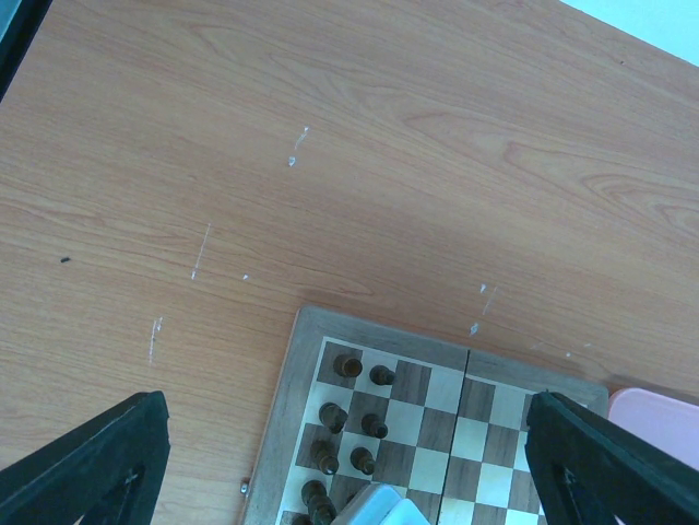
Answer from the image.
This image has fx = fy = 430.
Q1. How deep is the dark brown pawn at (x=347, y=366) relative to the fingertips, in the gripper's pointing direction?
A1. around 17.3 cm

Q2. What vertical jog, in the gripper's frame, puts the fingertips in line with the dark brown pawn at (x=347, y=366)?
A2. down: 12.2 cm

